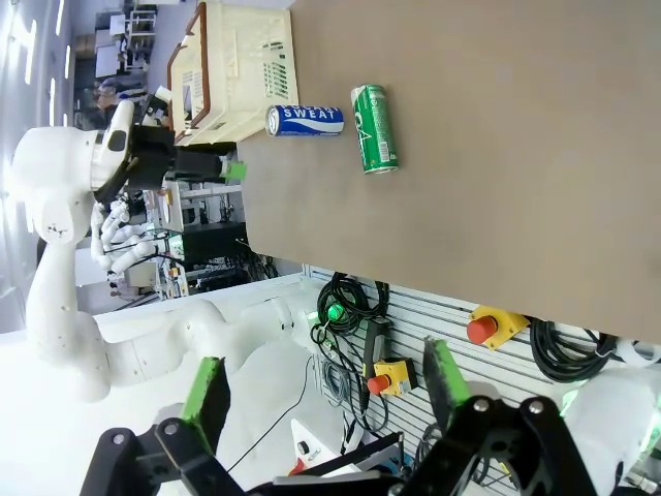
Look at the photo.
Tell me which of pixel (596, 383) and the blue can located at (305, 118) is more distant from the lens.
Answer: The blue can located at (305, 118) is further away.
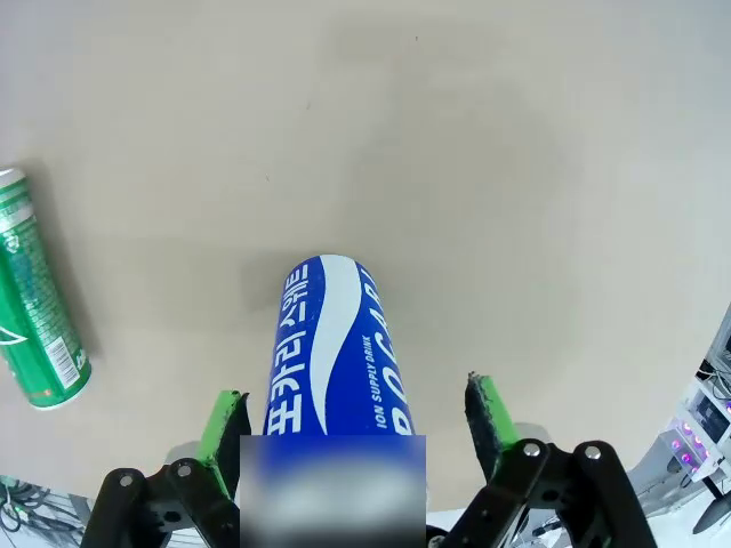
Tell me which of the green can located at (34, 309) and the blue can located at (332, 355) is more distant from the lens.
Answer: The green can is further away.
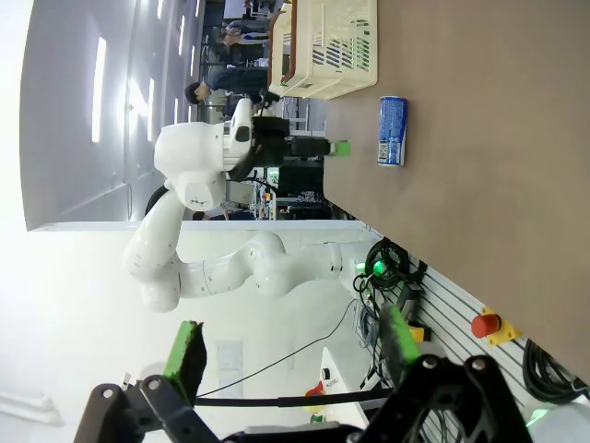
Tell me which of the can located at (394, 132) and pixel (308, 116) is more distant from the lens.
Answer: Pixel (308, 116) is further away.
